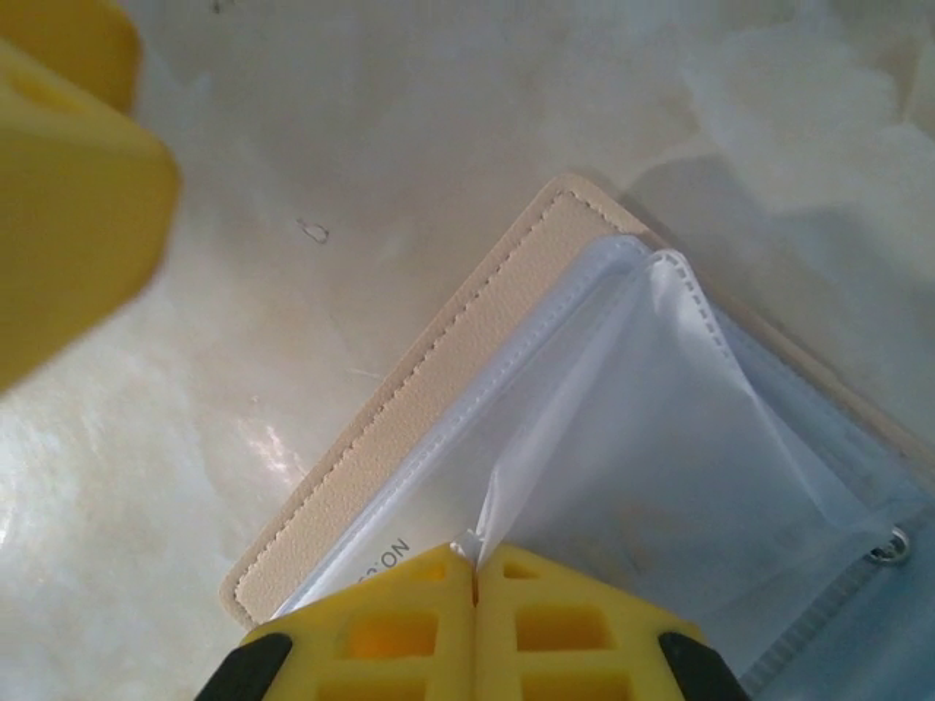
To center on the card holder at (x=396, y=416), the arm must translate left.
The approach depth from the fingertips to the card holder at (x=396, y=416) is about 2.7 cm.
